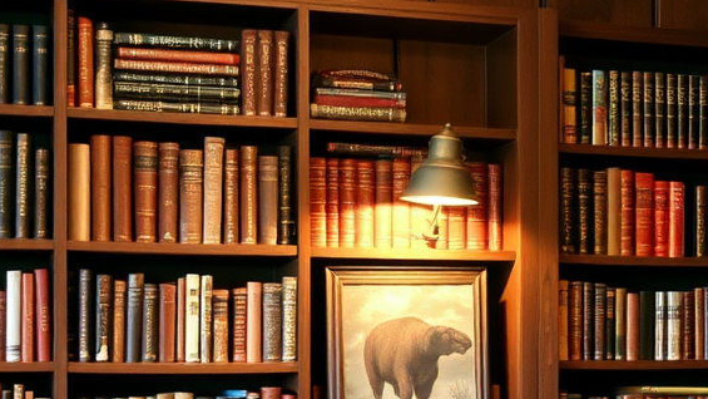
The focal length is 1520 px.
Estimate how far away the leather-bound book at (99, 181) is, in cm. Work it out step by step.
Opposite edges: (100, 134), (101, 240)
True size ≈ 26.3 cm
Size in the image = √((101 - 100)² + (240 - 134)²) = 106 px
Distance from the camera = focal length × true size / size in the image = 1520 × 26.3 / 106 = 377.1 cm
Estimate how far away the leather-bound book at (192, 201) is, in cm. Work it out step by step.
Opposite edges: (191, 148), (190, 241)
True size ≈ 23.5 cm
Size in the image = √((191 - 190)² + (241 - 148)²) = 93 px
Distance from the camera = focal length × true size / size in the image = 1520 × 23.5 / 93 = 384.1 cm
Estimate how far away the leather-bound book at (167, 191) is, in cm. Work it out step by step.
Opposite edges: (168, 141), (168, 240)
True size ≈ 24.7 cm
Size in the image = 240 - 141 = 99 px
Distance from the camera = focal length × true size / size in the image = 1520 × 24.7 / 99 = 379.2 cm
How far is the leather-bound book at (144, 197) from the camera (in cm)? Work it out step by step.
Opposite edges: (146, 140), (146, 240)
True size ≈ 25.0 cm
Size in the image = 240 - 140 = 100 px
Distance from the camera = focal length × true size / size in the image = 1520 × 25.0 / 100 = 380.0 cm
